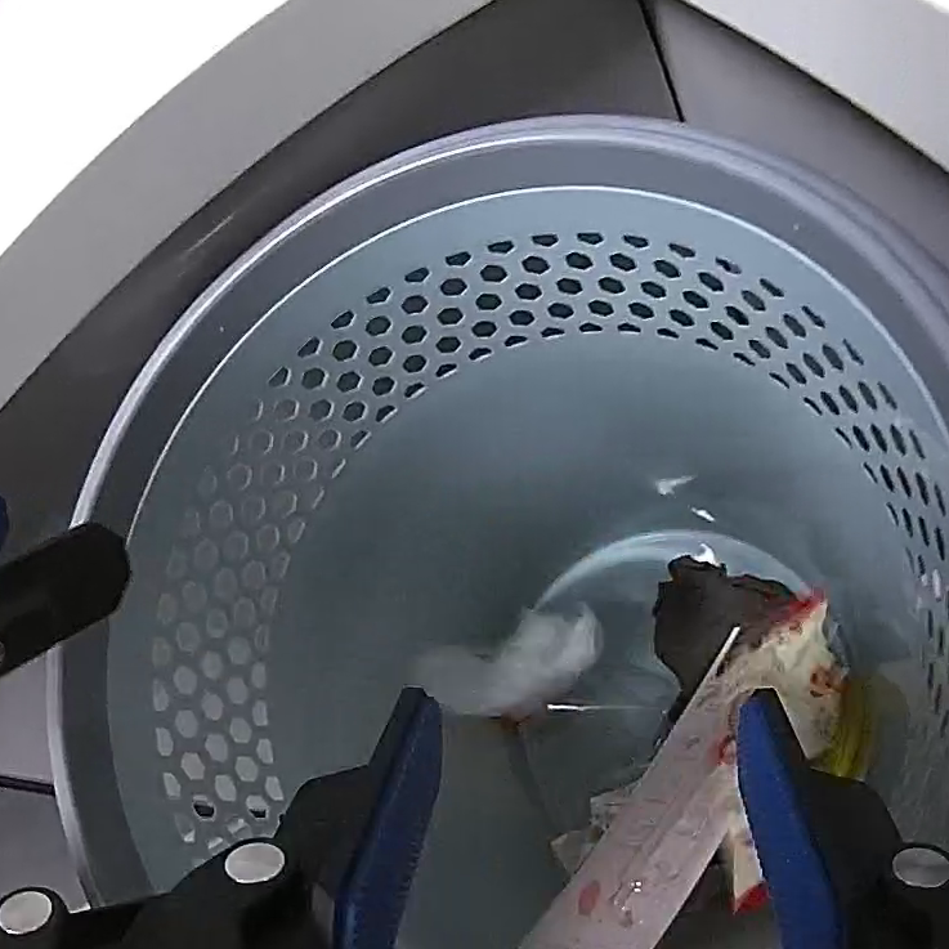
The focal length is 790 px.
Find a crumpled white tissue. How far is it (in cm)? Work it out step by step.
Position in the image: (529, 652)
Edges: (501, 641), (529, 716)
Span in the image = √((529 − 501)² + (716 − 641)²) = 80 px
Real span ≈ 3.9 cm
Distance = focal length × real span ÷ span in the image = 790 × 3.9 ÷ 80 = 38.5 cm
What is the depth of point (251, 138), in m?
0.181
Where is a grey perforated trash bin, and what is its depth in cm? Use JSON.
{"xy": [276, 424], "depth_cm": 25.2}
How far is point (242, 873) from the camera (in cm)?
7.3
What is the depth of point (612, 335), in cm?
26.2
